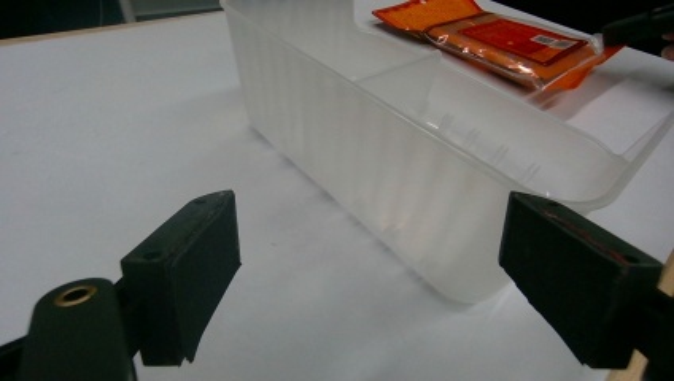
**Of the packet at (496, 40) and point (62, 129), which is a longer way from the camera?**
the packet at (496, 40)

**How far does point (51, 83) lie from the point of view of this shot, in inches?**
Somewhere near 11.6in.

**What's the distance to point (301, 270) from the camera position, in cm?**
Its depth is about 19.1cm.

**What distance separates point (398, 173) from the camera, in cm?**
Roughly 16.1cm from the viewpoint.

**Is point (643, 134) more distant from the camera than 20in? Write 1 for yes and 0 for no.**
0

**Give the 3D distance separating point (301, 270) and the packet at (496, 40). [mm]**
Roughly 369mm.

